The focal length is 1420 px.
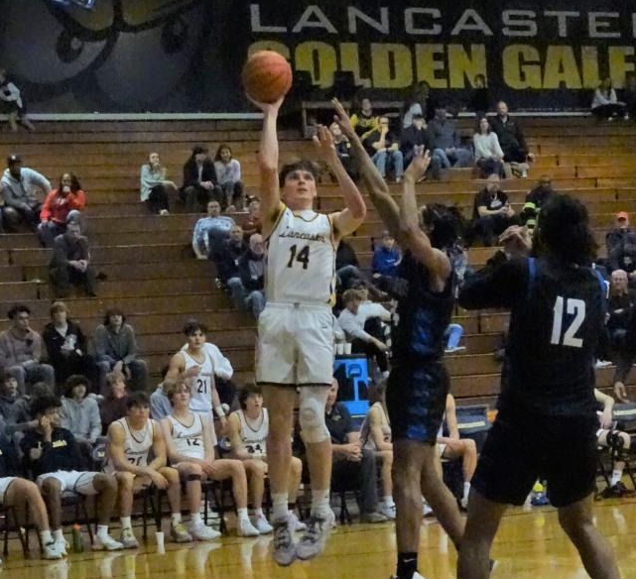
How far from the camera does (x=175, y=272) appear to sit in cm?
1764

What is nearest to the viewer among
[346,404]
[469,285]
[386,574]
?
[469,285]

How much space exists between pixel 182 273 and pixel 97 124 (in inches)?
215

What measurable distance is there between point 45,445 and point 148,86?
12.4 m

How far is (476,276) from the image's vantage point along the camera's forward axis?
5.07 meters

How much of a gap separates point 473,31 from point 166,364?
40.9 feet

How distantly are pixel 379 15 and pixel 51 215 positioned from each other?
941cm

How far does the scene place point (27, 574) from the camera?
31.4ft

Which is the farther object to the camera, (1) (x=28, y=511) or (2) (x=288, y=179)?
(1) (x=28, y=511)

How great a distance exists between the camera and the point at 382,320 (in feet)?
47.2

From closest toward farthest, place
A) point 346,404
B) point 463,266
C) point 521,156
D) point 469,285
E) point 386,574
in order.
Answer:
point 469,285
point 386,574
point 346,404
point 463,266
point 521,156

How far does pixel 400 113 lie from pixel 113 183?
4.98 metres

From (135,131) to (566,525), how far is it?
58.2 feet

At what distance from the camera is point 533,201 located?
61.5 ft

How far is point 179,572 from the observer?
29.5 ft

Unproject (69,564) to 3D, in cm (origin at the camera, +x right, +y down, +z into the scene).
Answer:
(-176, 196, 1007)

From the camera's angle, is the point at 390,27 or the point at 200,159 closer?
the point at 200,159

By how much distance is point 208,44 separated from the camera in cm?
2342

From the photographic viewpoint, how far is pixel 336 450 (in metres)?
11.9

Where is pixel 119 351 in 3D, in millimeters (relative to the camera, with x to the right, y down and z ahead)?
(-1998, 625, 14292)

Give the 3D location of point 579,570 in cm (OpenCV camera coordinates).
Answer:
(145, 156, 780)

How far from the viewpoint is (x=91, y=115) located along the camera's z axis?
73.7 ft

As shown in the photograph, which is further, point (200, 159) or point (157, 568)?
point (200, 159)
